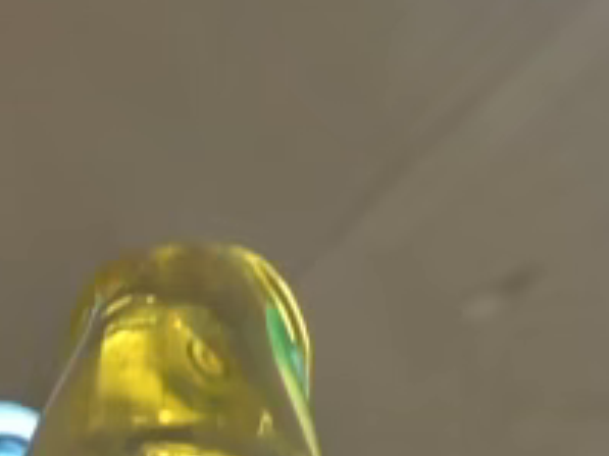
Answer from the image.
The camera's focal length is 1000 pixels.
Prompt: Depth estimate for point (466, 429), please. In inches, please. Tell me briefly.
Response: In this image, the depth of point (466, 429) is roughly 12.2 inches.

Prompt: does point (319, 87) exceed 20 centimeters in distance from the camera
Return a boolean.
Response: true

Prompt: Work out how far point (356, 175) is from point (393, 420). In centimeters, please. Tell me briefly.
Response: Point (356, 175) and point (393, 420) sit about 8.2 centimeters from each other.

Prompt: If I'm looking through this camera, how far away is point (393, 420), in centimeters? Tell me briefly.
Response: Point (393, 420) sits 32.1 centimeters from the camera.

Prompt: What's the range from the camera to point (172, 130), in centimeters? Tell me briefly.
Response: In this image, the depth of point (172, 130) is roughly 32.2 centimeters.

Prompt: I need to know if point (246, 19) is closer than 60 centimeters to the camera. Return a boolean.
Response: true

